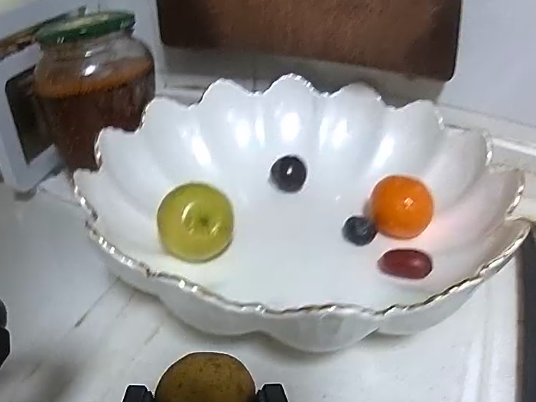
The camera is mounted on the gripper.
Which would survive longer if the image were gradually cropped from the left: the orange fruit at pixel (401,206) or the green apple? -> the orange fruit
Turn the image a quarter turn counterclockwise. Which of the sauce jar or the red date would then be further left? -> the sauce jar
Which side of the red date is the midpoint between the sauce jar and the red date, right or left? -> left
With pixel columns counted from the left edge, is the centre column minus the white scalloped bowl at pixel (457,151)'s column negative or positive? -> negative
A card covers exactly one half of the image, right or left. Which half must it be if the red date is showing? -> left
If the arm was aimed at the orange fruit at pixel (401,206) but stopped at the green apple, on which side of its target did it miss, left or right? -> left
